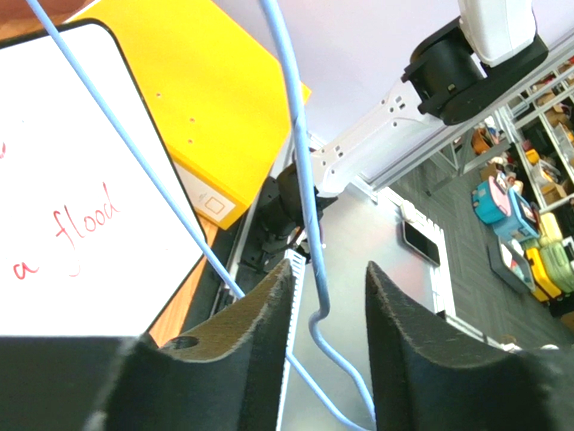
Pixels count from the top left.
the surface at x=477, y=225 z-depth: 137.7 inches
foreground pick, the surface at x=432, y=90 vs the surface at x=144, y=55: the surface at x=432, y=90
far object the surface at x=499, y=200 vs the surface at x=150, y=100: the surface at x=499, y=200
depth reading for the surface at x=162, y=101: 21.6 inches
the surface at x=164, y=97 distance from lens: 21.8 inches
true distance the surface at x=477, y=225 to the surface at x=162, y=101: 140.0 inches
